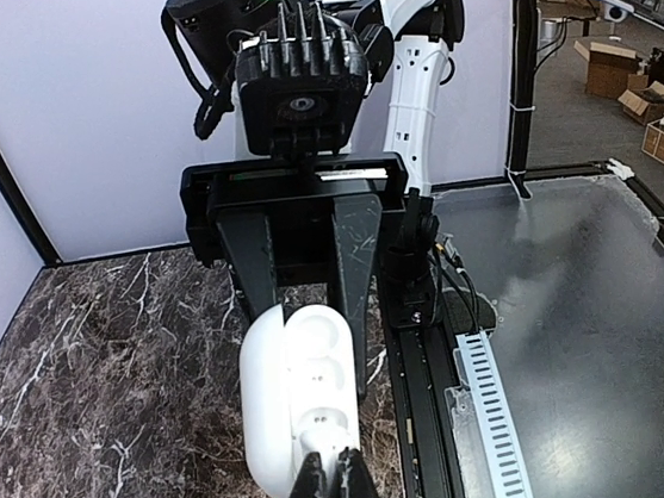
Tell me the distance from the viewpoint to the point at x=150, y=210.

75.6 cm

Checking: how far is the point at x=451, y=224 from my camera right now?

65.2 cm

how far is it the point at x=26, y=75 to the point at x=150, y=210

37.2 cm

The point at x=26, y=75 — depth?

55.7 cm

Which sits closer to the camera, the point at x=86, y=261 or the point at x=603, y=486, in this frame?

the point at x=603, y=486

